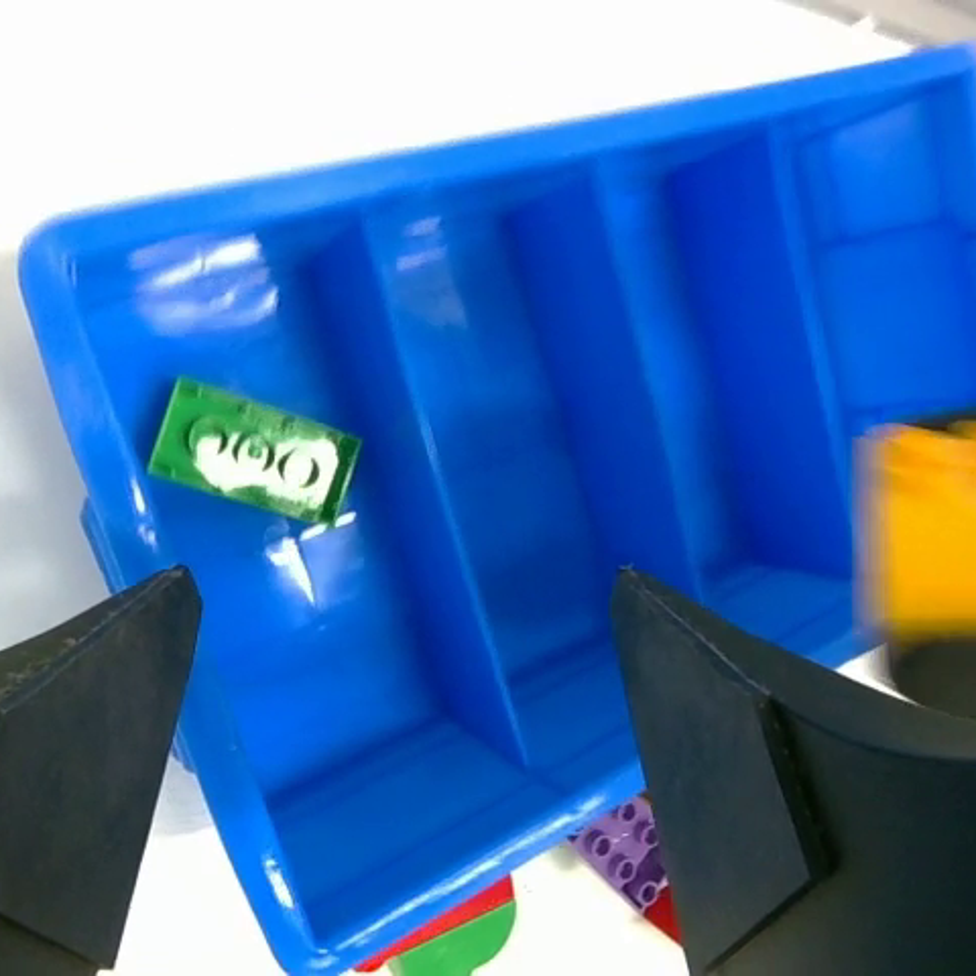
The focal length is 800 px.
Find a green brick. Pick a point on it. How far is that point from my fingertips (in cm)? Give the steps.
Where the fingertips would meet: pixel (400, 588), depth ≈ 14.9 cm
Green brick: pixel (228, 446), depth ≈ 25.3 cm
Forward = object depth - fingertip depth = 25.3 - 14.9 = 10.4 cm
Right of the fingertips ≈ -5.9 cm
Down from the fingertips ≈ -3.2 cm
Total distance = √(forward² + right² + down²) = √(10.4² + (-5.9)² + (-3.2)²) = 12.4 cm
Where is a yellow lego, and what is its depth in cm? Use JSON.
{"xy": [968, 509], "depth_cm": 14.5}
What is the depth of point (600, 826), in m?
0.297
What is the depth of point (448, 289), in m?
0.296
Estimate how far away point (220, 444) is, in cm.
25.3
